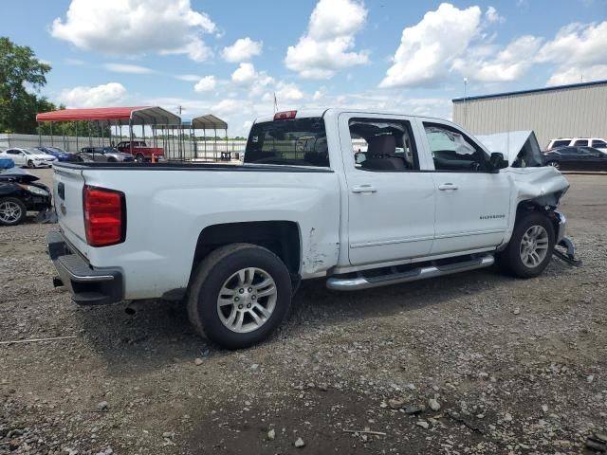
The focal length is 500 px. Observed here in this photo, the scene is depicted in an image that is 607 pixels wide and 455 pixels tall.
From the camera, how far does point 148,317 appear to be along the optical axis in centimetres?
454

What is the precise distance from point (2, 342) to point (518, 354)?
13.2ft

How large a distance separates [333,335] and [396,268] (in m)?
1.23

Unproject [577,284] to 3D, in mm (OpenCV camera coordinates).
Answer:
(3118, 654, 5707)

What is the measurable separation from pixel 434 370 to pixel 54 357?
279cm

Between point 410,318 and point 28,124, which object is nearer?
point 410,318

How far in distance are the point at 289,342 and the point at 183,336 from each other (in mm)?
886

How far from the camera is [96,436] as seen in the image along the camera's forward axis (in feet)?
9.07

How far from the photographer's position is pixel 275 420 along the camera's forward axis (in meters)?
2.96

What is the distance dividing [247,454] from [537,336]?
2753mm

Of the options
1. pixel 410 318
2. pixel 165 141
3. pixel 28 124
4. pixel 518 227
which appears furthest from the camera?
pixel 28 124

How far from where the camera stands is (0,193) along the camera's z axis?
9.61m

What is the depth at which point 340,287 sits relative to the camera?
14.1 feet

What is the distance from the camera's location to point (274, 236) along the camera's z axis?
4145 mm

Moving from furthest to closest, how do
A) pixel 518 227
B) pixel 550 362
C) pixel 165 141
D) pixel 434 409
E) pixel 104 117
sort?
pixel 165 141 > pixel 104 117 > pixel 518 227 > pixel 550 362 > pixel 434 409

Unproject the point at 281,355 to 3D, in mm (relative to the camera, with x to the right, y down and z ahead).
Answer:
(-169, 977, 3807)

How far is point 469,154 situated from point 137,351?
392cm

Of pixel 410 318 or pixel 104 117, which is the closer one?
pixel 410 318

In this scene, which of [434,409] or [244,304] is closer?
[434,409]

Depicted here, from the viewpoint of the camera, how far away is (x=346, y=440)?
2.77 m

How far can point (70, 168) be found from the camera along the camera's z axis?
3.71 meters

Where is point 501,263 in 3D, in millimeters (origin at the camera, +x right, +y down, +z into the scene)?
(2340, 421, 5926)

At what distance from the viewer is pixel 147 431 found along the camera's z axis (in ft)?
9.26
